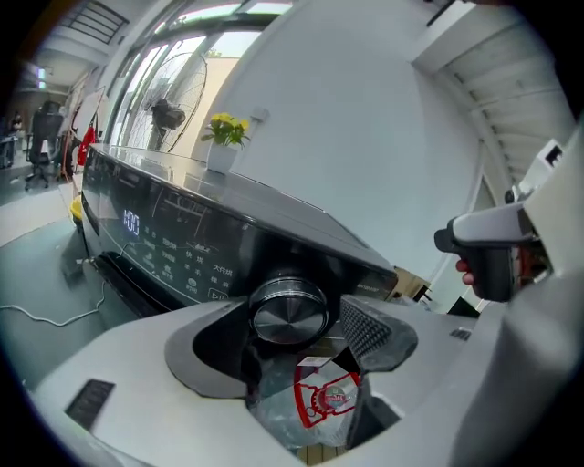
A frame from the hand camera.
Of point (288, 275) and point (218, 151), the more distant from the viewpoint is point (218, 151).
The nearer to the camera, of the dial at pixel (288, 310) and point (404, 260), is the dial at pixel (288, 310).
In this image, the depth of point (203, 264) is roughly 97 mm.
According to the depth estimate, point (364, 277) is 113 mm from the camera.
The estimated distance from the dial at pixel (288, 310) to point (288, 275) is 31 mm.
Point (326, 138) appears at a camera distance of 724 mm.
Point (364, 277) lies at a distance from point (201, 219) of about 143 mm.
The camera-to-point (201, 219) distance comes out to 89 mm.
